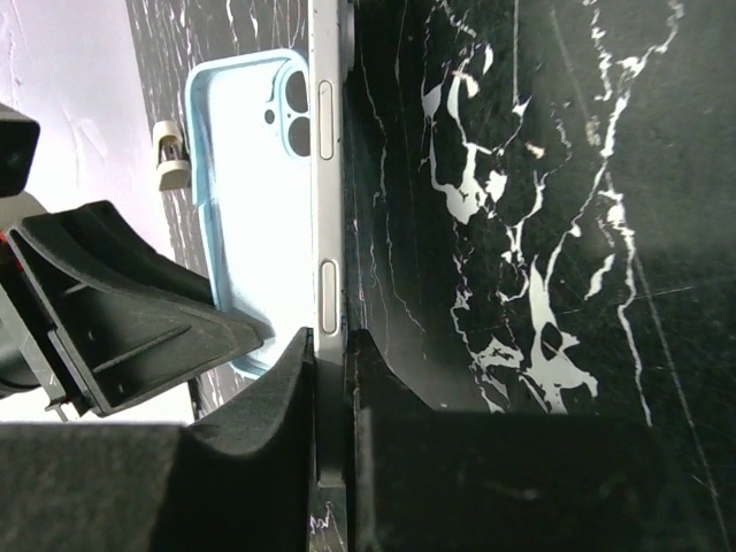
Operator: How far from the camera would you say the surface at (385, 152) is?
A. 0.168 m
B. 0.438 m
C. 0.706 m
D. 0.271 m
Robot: A.
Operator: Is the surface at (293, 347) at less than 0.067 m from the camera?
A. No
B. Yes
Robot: A.
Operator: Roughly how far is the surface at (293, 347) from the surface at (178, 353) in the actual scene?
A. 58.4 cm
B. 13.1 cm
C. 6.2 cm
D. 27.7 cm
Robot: B.
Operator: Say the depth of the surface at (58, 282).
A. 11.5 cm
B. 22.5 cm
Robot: B.
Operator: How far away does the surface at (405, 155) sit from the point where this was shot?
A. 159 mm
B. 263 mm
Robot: A.
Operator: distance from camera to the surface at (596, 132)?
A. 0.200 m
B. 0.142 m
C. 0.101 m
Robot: C.
